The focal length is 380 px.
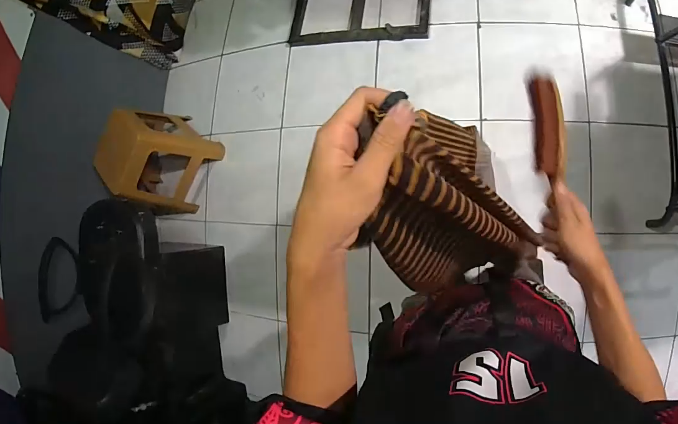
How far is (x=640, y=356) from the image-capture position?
1.014 ft

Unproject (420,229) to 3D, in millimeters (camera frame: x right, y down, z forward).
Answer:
(92, 20, 427)

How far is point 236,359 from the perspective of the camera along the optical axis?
1.675m

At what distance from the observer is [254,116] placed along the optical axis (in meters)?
1.618

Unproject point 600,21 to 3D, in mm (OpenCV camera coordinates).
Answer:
(959, -731, 1057)

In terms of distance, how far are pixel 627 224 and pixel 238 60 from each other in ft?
5.826

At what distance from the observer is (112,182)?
1307mm

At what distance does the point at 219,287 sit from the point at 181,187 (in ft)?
1.504

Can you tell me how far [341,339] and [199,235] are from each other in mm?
1543

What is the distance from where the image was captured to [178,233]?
177.9 centimetres

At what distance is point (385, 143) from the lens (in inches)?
9.89

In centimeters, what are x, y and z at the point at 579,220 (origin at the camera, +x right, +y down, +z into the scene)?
(28.9, 1.3, 39.8)

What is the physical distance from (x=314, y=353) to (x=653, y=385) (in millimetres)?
374

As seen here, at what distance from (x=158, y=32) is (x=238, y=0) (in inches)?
18.47

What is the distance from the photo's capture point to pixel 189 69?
5.951 feet

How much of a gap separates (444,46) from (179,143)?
1116mm

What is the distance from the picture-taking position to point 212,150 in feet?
5.367

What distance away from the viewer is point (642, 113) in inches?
39.20
